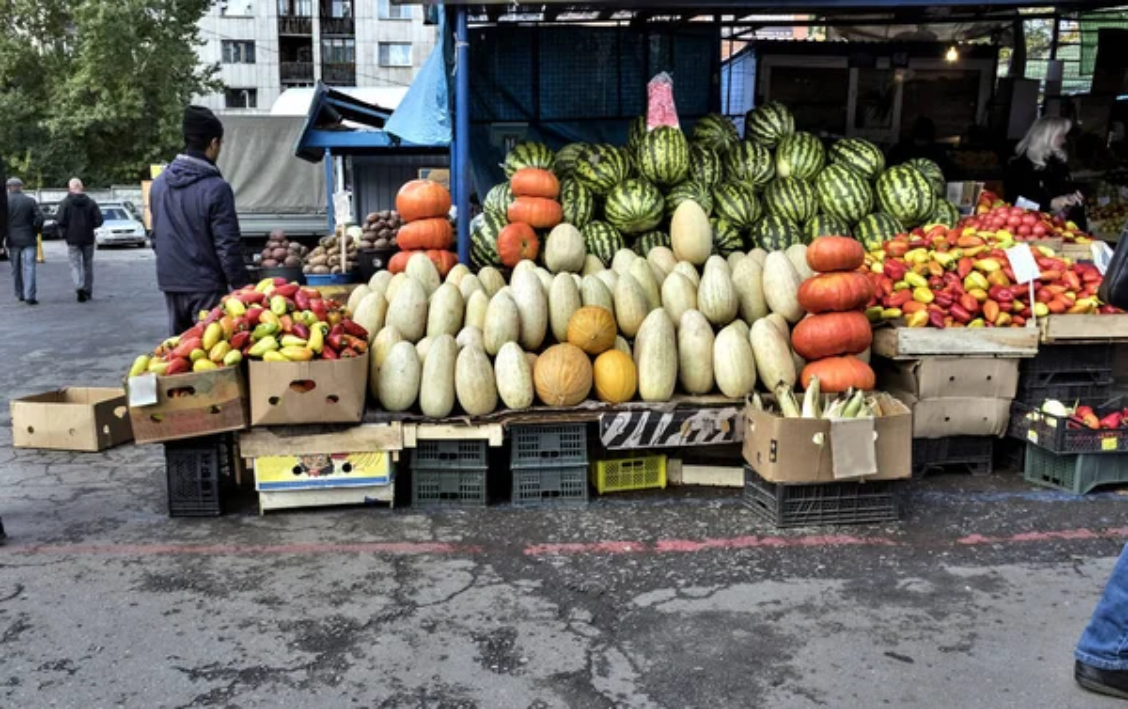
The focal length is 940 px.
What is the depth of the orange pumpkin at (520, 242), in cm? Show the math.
Endpoints: (513, 222), (513, 267)
Actual size ≈ 32.4 cm
Size in the image = 267 - 222 = 45 px
Depth = focal length · actual size / size in the image = 940 · 32.4 / 45 = 676.8 cm
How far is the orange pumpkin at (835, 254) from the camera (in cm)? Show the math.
Endpoints: (805, 255), (865, 252)
Actual size ≈ 34.5 cm
Size in the image = √((865 - 805)² + (255 - 252)²) = 60 px
Depth = focal length · actual size / size in the image = 940 · 34.5 / 60 = 540.5 cm
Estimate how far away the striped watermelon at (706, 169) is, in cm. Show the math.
Endpoints: (706, 146), (706, 188)
Actual size ≈ 34.4 cm
Size in the image = 188 - 146 = 42 px
Depth = focal length · actual size / size in the image = 940 · 34.4 / 42 = 769.9 cm
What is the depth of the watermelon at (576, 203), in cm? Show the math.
Endpoints: (571, 177), (580, 229)
Actual size ≈ 41.1 cm
Size in the image = √((580 - 571)² + (229 - 177)²) = 53 px
Depth = focal length · actual size / size in the image = 940 · 41.1 / 53 = 728.9 cm
